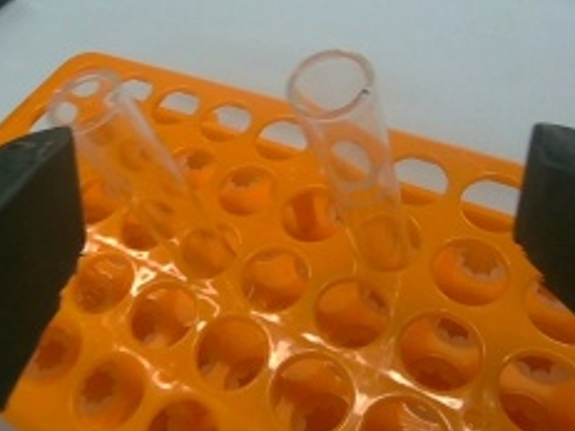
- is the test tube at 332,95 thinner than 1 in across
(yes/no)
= Yes
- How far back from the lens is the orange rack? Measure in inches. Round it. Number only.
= 5
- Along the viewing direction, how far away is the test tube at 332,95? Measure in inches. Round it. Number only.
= 4
